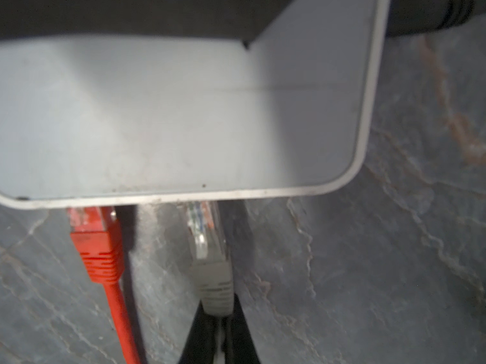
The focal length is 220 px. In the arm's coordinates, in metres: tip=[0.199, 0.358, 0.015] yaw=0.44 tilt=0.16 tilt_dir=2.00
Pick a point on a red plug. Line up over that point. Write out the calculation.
Red plug: at (96, 245)
Where the gripper would land: (214, 298)
Offset right in the picture ~ -0.043 m
Offset up in the picture ~ 0.033 m
Picture right, in the arm's axes = (cos(yaw), sin(yaw)) = (cos(0.44), sin(0.44)) = (0.905, 0.426)
Picture up, in the arm's axes = (-sin(yaw), cos(yaw)) = (-0.426, 0.905)
Move = offset right * picture right + offset up * picture up = -0.043 * (0.905, 0.426) + 0.033 * (-0.426, 0.905) = (-0.053, 0.012) m
New position = tip + move = (0.199, 0.358) + (-0.053, 0.012) = (0.146, 0.370) m
Length of the move = sqrt((-0.053)**2 + 0.012**2) = 0.054 m
Lined up already (within 0.02 m)? 0.054 >= 0.02, so no
